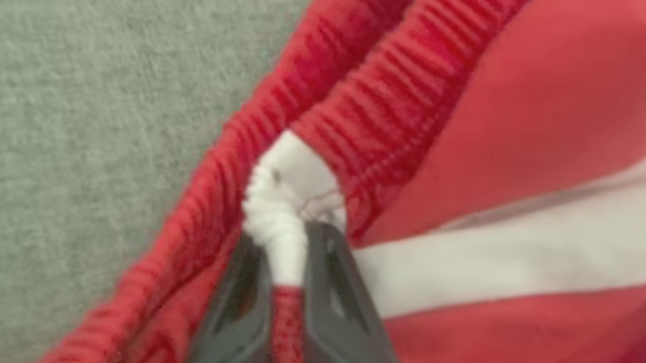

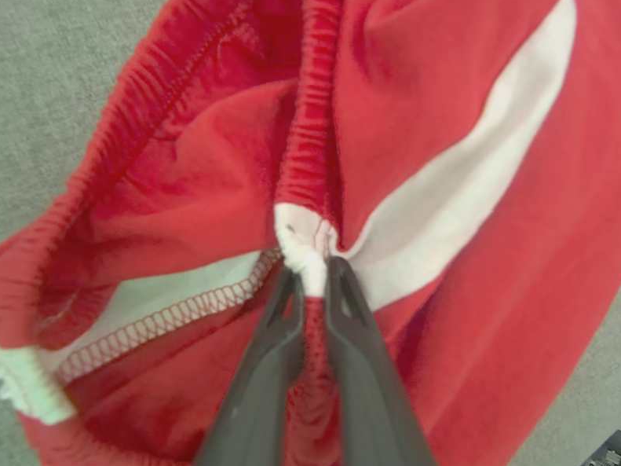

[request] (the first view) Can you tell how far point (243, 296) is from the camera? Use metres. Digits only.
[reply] 0.088
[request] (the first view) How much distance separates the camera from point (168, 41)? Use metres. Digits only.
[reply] 0.117
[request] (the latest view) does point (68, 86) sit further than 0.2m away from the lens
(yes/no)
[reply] No
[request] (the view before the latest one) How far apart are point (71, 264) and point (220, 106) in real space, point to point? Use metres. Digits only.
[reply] 0.042
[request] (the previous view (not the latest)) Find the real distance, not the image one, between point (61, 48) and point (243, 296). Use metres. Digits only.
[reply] 0.058
